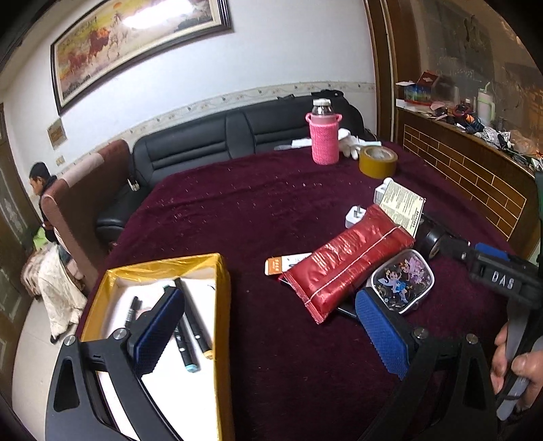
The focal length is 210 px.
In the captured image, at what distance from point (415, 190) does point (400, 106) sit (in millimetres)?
1121

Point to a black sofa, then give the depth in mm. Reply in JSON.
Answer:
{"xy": [210, 142], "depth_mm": 1387}

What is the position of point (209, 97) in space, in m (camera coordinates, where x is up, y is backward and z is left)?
(1.062, -1.399, 0.499)

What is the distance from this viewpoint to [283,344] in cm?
21.9

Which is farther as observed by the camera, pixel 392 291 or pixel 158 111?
pixel 158 111

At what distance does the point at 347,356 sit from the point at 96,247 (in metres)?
1.543

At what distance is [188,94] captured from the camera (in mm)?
1350

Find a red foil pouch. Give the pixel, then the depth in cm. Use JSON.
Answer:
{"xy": [345, 267], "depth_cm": 23.8}

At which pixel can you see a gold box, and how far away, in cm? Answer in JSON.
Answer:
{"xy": [222, 305], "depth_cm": 24.1}

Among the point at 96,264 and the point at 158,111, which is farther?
the point at 158,111

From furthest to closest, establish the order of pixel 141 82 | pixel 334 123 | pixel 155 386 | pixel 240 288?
1. pixel 141 82
2. pixel 334 123
3. pixel 240 288
4. pixel 155 386

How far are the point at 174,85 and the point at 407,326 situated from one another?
1907mm

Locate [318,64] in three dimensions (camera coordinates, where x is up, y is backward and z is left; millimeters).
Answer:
(1362, -1308, -394)

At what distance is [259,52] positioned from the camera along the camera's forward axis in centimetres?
121.3

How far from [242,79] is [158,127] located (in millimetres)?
813

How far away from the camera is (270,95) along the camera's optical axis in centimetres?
145.5

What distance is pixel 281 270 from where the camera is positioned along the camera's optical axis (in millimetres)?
288

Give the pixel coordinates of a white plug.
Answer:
[355, 217]

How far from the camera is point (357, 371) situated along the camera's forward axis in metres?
0.176

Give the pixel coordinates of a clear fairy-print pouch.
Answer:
(403,281)

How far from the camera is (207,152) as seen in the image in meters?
1.401

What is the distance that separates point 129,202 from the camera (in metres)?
1.195
